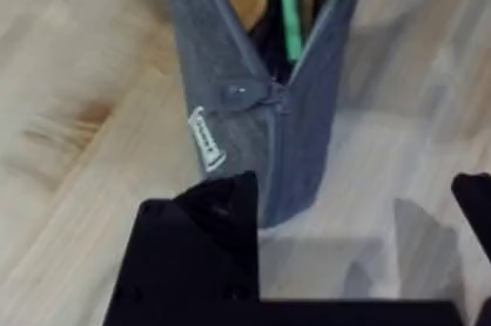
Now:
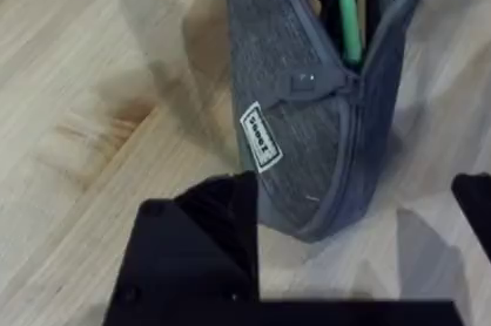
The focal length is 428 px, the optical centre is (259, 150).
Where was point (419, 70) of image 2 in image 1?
[372, 55]
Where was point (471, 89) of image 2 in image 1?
[423, 72]
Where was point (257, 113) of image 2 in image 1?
[202, 116]
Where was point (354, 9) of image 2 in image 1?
[294, 8]
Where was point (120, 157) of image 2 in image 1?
[85, 157]
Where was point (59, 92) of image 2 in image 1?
[24, 97]
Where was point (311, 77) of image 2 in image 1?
[239, 89]
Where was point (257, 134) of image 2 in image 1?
[203, 136]
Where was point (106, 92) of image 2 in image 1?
[68, 94]
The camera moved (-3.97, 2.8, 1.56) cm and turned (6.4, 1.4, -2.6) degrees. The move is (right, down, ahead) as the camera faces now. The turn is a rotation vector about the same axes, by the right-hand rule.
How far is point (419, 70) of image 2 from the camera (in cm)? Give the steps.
Same point in image 1: (372, 55)
Lens distortion: small
Without the rotation = (372, 55) rotated by (-6.4, -1.4, 2.6) degrees = (362, 109)
Parallax in x = 362 − 419 = -57 px
Pixels from centre = 362 − 259 = 103 px
Depth = (focal length × move right − pixels from centre × move ahead) ÷ parallax = (428 × (-3.97) − 103 × 1.56) ÷ (-57) = (-1699.16 − 160.68) ÷ (-57) = -1859.84 ÷ (-57) = 32.6 cm
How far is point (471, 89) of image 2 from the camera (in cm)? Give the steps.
Same point in image 1: (423, 72)
Lens distortion: small
Without the rotation = (423, 72) rotated by (-6.4, -1.4, 2.6) degrees = (411, 128)
Parallax in x = 411 − 471 = -60 px
Pixels from centre = 411 − 259 = 152 px
Depth = (focal length × move right − pixels from centre × move ahead) ÷ parallax = (428 × (-3.97) − 152 × 1.56) ÷ (-60) = (-1699.16 − 237.12) ÷ (-60) = -1936.28 ÷ (-60) = 32.3 cm
